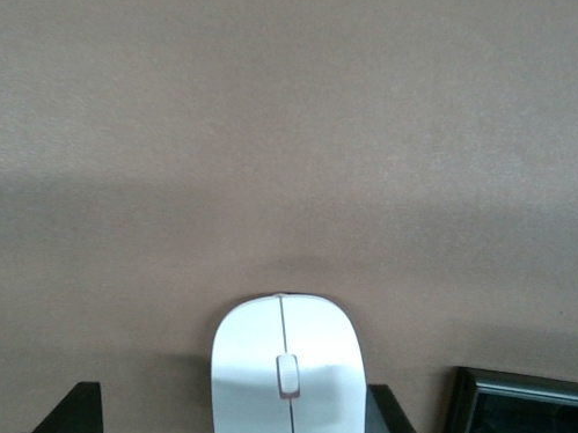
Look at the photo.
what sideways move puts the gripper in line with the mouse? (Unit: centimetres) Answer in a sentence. The arm's lateral step to align the jaws with the mouse is 2.0cm right.
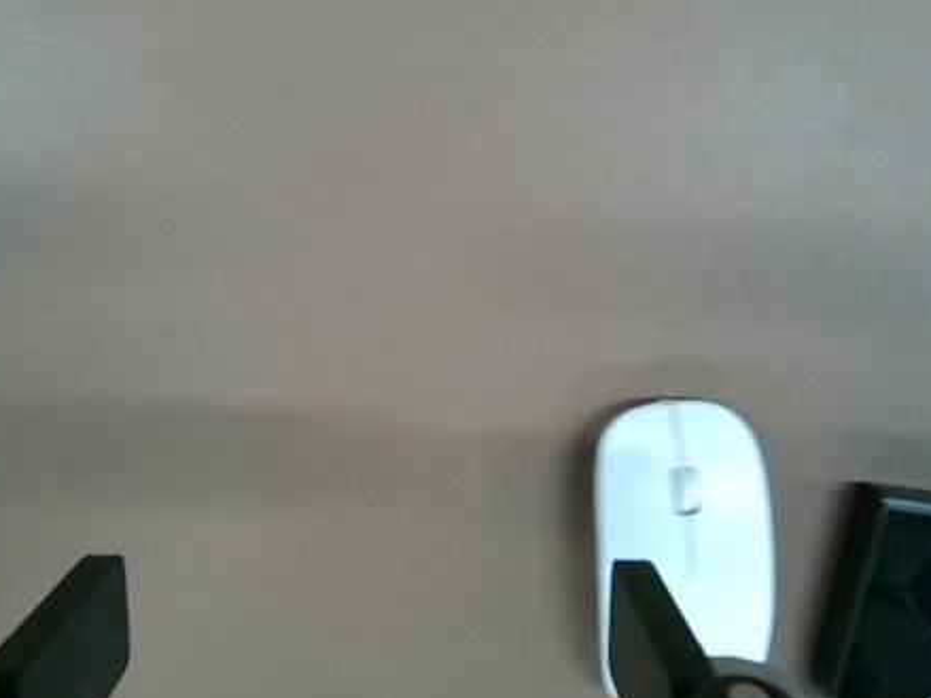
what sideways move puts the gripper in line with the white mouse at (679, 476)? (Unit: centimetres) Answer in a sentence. The arm's lateral step to align the jaws with the white mouse is 9.5cm right.
